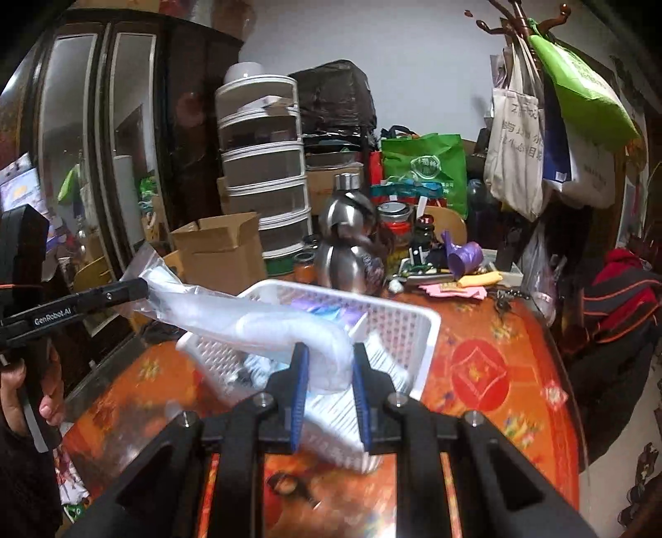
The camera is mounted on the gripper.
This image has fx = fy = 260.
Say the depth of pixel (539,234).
614 millimetres.
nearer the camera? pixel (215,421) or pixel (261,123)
Pixel (215,421).
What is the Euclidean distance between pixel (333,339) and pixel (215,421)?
68 millimetres.
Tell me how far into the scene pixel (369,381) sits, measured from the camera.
93 millimetres.
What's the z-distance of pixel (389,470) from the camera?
244 millimetres.
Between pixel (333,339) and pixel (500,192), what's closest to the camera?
Pixel (333,339).
